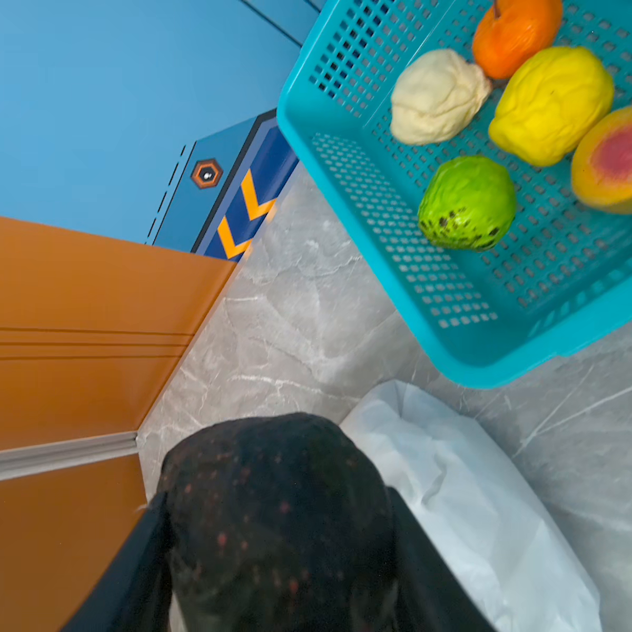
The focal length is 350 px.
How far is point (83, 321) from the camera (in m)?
0.619
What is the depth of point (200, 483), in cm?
7.6
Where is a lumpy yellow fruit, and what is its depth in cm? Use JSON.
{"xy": [552, 104], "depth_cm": 24.1}
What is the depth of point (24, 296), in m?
0.537
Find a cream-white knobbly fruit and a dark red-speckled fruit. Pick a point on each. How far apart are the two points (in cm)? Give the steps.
Cream-white knobbly fruit: pixel (436, 99), depth: about 30.7 cm
Dark red-speckled fruit: pixel (278, 509), depth: about 6.7 cm
Difference in the image plane: about 24.6 cm
Depth difference = 30.7 - 6.7 = 24.0 cm
Total distance = sqrt(difference in the image plane^2 + depth difference^2) = sqrt(24.6^2 + 24.0^2) = 34.4 cm
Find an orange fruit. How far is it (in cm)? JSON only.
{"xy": [516, 33], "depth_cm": 28.0}
